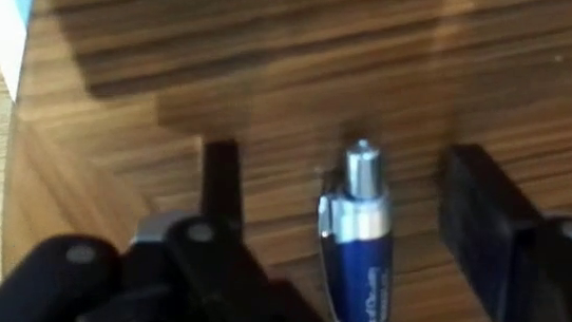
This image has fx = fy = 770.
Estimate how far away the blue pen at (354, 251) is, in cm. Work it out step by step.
Actual size ≈ 1.5 cm
Opposite edges: (322, 254), (391, 248)
Size in the image = √((391 - 322)² + (254 - 248)²) = 69 px
Distance = focal length × actual size / size in the image = 770 × 1.5 / 69 = 16.7 cm
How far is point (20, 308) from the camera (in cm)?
10.5
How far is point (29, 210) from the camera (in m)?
0.17
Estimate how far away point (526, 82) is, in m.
0.16
